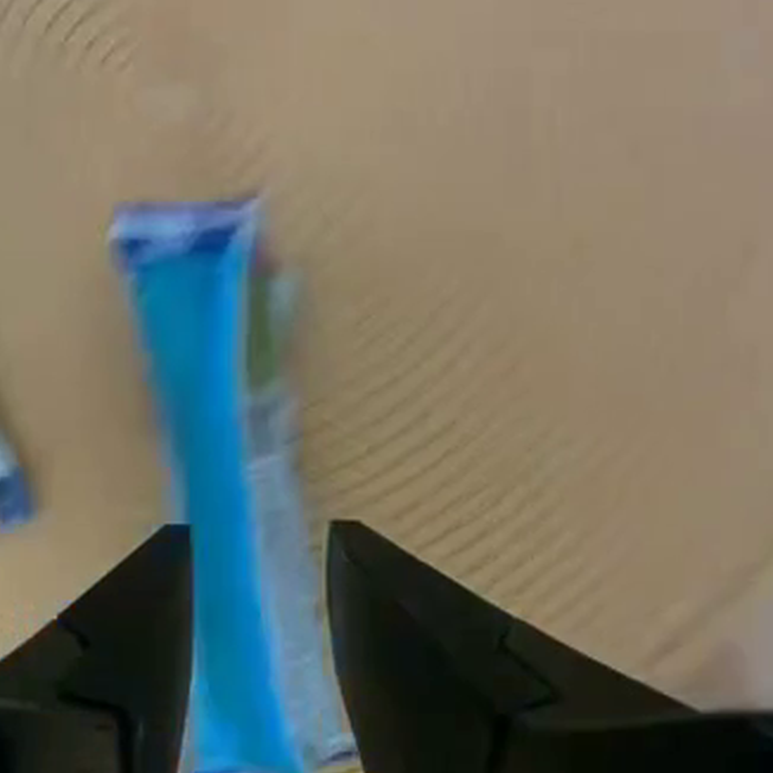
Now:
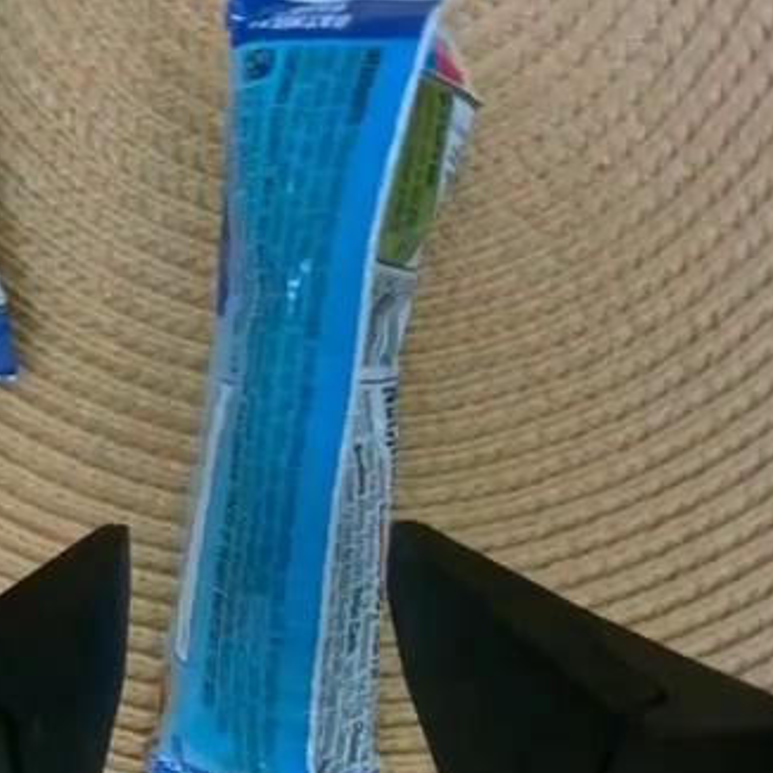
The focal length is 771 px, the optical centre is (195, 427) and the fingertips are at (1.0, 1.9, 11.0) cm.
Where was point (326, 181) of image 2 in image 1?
[200, 350]
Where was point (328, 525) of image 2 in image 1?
[262, 574]
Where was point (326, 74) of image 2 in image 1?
[183, 283]
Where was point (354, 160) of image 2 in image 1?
[220, 337]
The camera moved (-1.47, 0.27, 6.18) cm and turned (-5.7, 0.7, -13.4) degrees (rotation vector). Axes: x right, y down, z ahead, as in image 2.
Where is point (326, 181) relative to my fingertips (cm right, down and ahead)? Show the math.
Match in image 1: (200, 350)
Lens distortion: small
Corrected for the turn = (200, 350) rotated by (5.7, -0.7, 13.4) degrees = (218, 274)
Disparity in x = 218 - 326 = -108 px
Pixels from centre = 218 - 195 = 23 px
Depth = (focal length * move right - pixels from centre * move ahead) / disparity = (771 * (-1.47) - 23 * 6.18) / (-108) = (-1133.37 - 142.14) / (-108) = -1275.51 / (-108) = 11.8 cm
Right of the camera = (x - centre x) * depth / focal length = (326 - 195) * 11.8 / 771 = 2.0 cm
Down from the camera = (y - centre y) * depth / focal length = (181 - 427) * 11.8 / 771 = -3.8 cm
Offset = (right, down, depth) - fingertips = (2.0, -3.8, 11.8) - (1.0, 1.9, 11.0) = (1.0, -5.7, 0.8) cm
Would the fingertips close on that exact spot? no
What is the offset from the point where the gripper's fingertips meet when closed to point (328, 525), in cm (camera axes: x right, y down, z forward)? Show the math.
Match in image 1: (262, 574)
Lens distortion: small
Corrected for the turn = (262, 574) rotated by (5.7, -0.7, 13.4) degrees = (225, 507)
Disparity in x = 225 - 328 = -103 px
Pixels from centre = 225 - 195 = 30 px
Depth = (focal length * move right - pixels from centre * move ahead) / disparity = (771 * (-1.47) - 30 * 6.18) / (-103) = (-1133.37 - 185.4) / (-103) = -1318.77 / (-103) = 12.8 cm
Right of the camera = (x - centre x) * depth / focal length = (328 - 195) * 12.8 / 771 = 2.2 cm
Down from the camera = (y - centre y) * depth / focal length = (525 - 427) * 12.8 / 771 = 1.6 cm
Offset = (right, down, depth) - fingertips = (2.2, 1.6, 12.8) - (1.0, 1.9, 11.0) = (1.2, -0.3, 1.8) cm
Would the fingertips close on that exact spot? no
